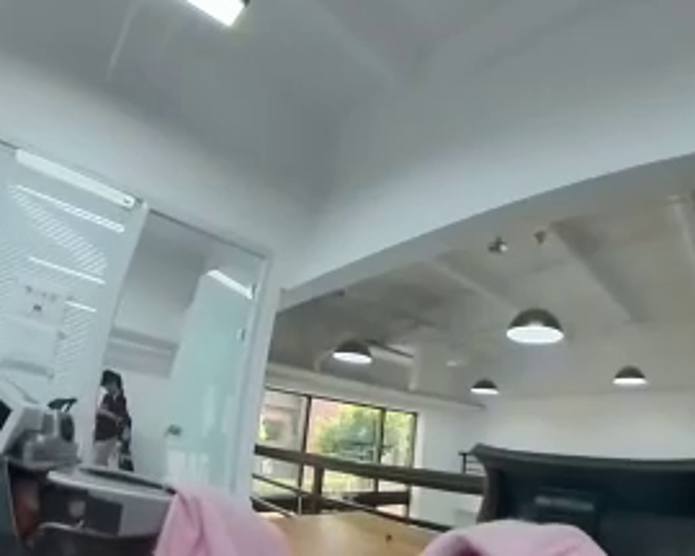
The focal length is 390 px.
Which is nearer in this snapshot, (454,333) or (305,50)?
(305,50)

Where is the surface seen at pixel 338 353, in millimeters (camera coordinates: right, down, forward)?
(-160, 1103, 5916)

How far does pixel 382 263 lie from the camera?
8.490 feet

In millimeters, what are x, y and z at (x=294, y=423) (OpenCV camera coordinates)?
(-1051, 2530, 7015)

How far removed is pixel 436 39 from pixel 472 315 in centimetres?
481.6

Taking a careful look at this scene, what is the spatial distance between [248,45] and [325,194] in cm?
137.2

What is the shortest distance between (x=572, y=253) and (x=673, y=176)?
3.66 metres

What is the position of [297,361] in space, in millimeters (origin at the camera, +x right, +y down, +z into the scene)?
(-850, 1328, 6594)

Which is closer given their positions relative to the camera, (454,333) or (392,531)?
(392,531)

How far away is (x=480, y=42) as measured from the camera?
2.63 m

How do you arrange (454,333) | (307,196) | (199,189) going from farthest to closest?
(454,333), (307,196), (199,189)

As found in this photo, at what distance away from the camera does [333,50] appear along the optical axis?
3094mm

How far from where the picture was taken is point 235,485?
2.75 metres

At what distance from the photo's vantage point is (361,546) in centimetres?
116.7

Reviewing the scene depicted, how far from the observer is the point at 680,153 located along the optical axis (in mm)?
1093

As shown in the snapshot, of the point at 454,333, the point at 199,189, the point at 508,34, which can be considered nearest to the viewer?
the point at 508,34

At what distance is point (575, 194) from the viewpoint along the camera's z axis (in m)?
1.49

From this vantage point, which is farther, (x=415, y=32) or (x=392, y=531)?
(x=415, y=32)

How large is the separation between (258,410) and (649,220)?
4.61m

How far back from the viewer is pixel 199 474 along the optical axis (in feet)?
9.75

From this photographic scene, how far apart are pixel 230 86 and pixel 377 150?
4.813 ft

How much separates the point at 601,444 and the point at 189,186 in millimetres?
6896

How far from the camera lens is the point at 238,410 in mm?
2954
